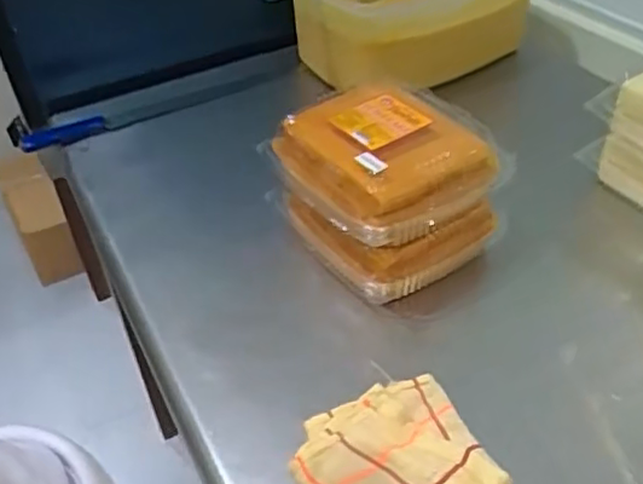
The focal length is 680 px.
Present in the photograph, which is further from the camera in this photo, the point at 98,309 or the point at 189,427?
the point at 98,309

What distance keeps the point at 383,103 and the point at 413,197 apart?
11.2cm

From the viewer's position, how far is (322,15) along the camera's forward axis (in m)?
0.917

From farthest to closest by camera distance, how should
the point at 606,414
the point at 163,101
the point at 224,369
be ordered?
the point at 163,101 > the point at 224,369 > the point at 606,414

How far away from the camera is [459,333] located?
24.62 inches

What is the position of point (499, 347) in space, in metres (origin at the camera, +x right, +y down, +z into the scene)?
(0.158, 0.094, 0.608)

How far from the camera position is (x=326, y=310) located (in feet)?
2.196

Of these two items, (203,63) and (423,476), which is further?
(203,63)

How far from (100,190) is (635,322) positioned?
0.638 meters

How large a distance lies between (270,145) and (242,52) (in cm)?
51.7

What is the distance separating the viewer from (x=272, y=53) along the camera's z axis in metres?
1.124

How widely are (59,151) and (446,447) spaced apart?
661mm

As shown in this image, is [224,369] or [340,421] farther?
[224,369]

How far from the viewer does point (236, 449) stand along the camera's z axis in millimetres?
553

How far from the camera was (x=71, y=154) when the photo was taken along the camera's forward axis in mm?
909

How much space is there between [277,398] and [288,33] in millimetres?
639

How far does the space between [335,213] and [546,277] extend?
0.207 m

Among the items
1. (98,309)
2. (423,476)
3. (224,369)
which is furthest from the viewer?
(98,309)

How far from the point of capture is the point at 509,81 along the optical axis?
1069 mm

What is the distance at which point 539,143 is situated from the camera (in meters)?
1.197

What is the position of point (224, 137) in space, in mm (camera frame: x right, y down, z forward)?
(-126, -135, 884)

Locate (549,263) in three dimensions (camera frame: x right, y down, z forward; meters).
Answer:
(0.217, 0.020, 0.653)

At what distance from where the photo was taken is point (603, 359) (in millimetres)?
588
